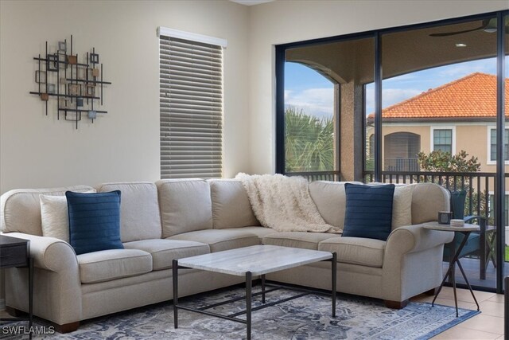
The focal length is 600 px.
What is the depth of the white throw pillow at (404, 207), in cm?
514.1
